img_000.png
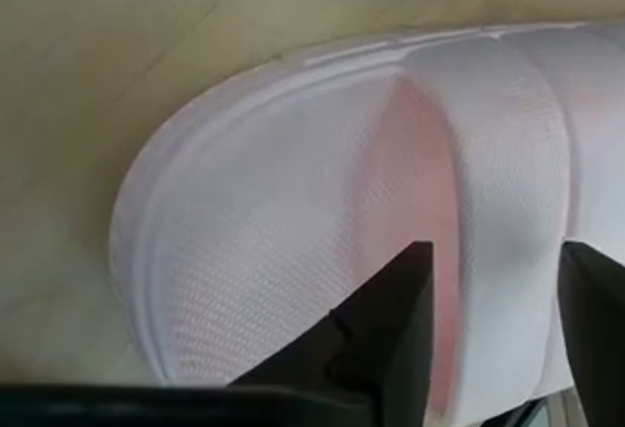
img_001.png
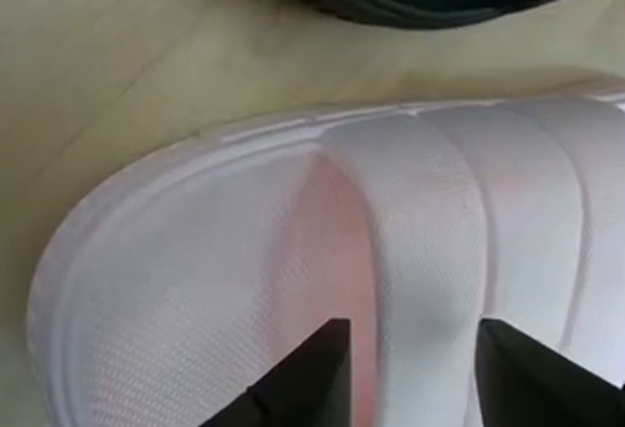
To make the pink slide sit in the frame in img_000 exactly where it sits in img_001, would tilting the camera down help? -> no
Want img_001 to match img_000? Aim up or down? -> down
